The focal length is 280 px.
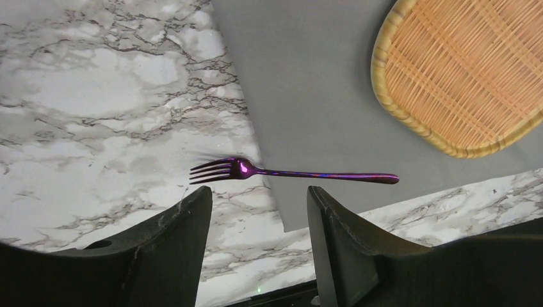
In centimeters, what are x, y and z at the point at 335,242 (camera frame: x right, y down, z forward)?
(2.0, 2.7, 8.8)

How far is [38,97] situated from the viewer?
20.7 centimetres

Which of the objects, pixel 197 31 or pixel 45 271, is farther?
pixel 197 31

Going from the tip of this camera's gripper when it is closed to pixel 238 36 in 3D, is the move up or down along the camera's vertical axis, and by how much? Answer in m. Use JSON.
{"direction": "up", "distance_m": 0.104}

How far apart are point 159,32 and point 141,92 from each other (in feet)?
0.161

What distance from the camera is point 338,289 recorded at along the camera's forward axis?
0.085 meters

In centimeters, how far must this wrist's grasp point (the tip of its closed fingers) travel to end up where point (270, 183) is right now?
13.1

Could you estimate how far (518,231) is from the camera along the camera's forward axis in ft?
1.404

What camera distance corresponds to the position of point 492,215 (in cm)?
39.3

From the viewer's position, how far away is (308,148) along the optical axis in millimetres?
263

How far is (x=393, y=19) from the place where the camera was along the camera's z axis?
185mm

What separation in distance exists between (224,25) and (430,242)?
408 millimetres

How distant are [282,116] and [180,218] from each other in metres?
0.158

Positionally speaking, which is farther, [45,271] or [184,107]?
[184,107]

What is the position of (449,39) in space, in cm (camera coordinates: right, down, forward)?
(13.7, -9.1, 21.5)

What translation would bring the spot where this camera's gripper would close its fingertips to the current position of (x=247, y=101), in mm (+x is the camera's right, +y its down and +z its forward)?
(-14, -64, 76)

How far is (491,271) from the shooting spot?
0.106 feet

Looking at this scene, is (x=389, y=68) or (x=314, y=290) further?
(x=314, y=290)

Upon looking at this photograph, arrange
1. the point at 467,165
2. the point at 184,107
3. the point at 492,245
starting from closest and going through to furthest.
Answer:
the point at 492,245, the point at 184,107, the point at 467,165

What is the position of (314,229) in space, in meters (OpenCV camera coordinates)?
(0.019, 0.034, 0.129)

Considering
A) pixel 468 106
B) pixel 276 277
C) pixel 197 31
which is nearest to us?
pixel 197 31

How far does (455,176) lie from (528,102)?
0.310 feet

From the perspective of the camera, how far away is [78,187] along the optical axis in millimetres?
258

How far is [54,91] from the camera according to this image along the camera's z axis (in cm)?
20.6

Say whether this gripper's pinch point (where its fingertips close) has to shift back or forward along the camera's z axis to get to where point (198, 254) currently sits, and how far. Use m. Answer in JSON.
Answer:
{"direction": "back", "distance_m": 0.030}

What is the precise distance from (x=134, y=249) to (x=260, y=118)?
0.179 meters

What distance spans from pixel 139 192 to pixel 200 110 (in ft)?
0.360
